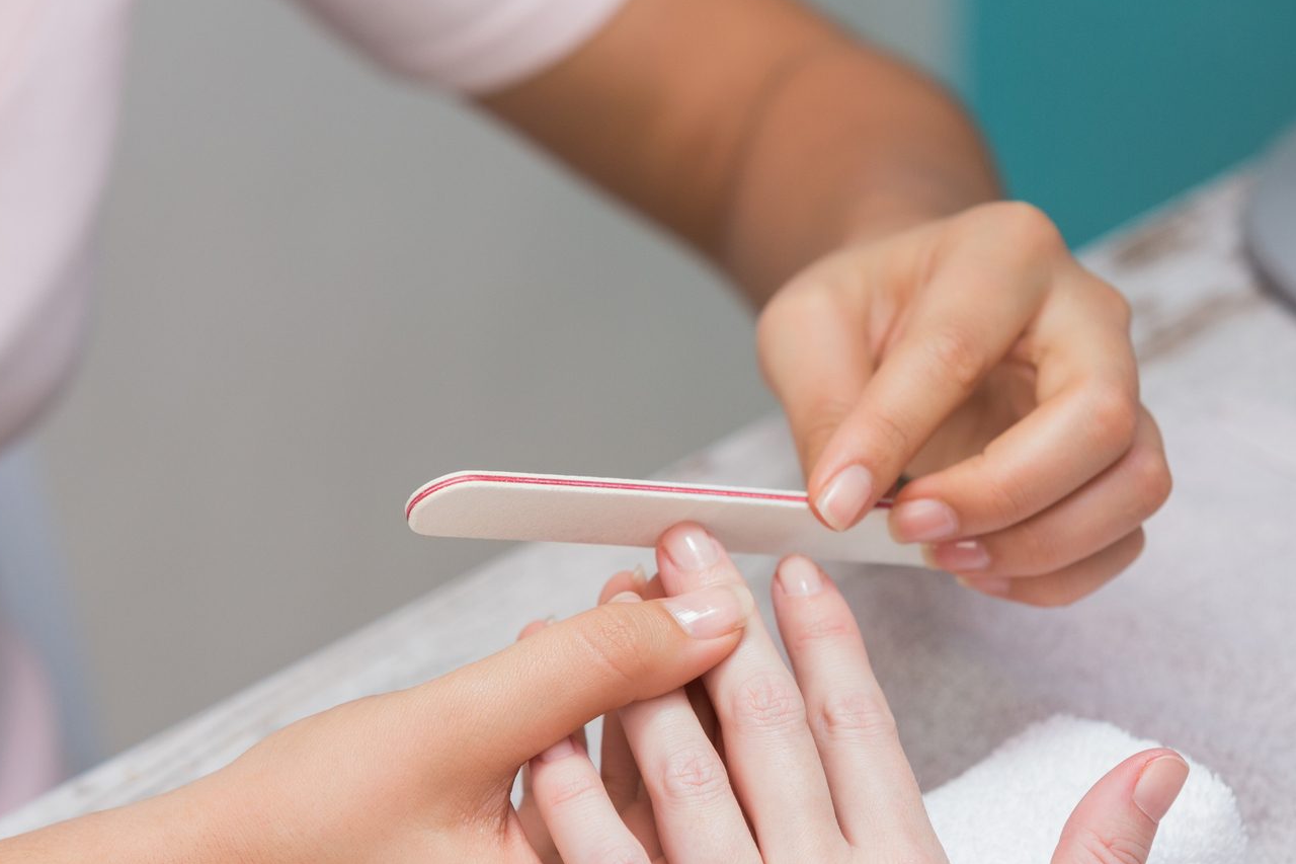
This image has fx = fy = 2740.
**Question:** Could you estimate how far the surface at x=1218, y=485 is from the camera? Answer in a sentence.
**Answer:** The camera is 39.4 in from the surface at x=1218, y=485.

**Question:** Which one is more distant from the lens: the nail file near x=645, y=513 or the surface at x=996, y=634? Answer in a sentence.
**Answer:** That would be the surface at x=996, y=634.

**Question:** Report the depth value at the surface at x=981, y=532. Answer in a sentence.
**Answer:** The camera is 32.3 in from the surface at x=981, y=532.

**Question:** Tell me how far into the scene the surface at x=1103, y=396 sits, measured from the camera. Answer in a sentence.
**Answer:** It's roughly 32.0 in from the lens.

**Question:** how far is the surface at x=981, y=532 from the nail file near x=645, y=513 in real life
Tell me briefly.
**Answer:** Looks like 4.2 in.

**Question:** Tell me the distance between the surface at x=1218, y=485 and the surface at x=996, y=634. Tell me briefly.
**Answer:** Somewhere around 4.9 in.

